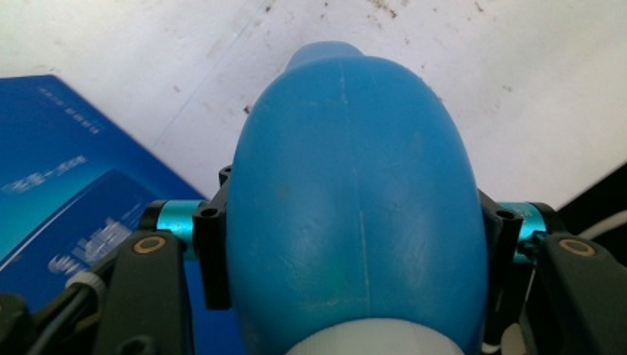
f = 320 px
The camera sees the blue box seen at (67, 184) at a depth of 0.189 meters.
The range from the camera to the blue spray bottle seen at (354, 215) is 0.066 meters.
The point at (451, 210) lies at roughly 0.070 meters from the camera.
The actual distance between the blue spray bottle seen at (354, 215) and the point at (360, 286) is close to 0.014 meters.
As for the point at (380, 250) and the point at (42, 271), the farther away is the point at (42, 271).
